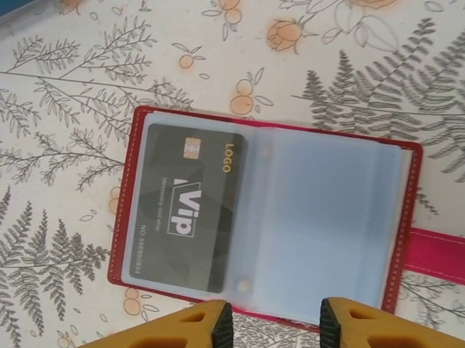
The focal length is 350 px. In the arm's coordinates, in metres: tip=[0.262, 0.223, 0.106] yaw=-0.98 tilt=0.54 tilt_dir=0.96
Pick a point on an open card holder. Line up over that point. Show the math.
Open card holder: at (344, 226)
Spot straight below the gripper: (312, 264)
Gap right in the picture ~ 0.017 m
Gap up in the picture ~ 0.020 m
Picture right, in the arm's axes = (cos(yaw), sin(yaw)) = (cos(-0.98), sin(-0.98)) = (0.557, -0.830)
Picture up, in the arm's axes = (-sin(yaw), cos(yaw)) = (0.830, 0.557)
Move = gap right * picture right + gap up * picture up = 0.017 * (0.557, -0.830) + 0.020 * (0.830, 0.557) = (0.026, -0.003) m
New position = tip + move = (0.262, 0.223) + (0.026, -0.003) = (0.288, 0.220) m
Distance to move = sqrt(0.026**2 + (-0.003)**2) = 0.026 m
Lined up before the move (within 0.02 m)? 0.026 >= 0.02, so no
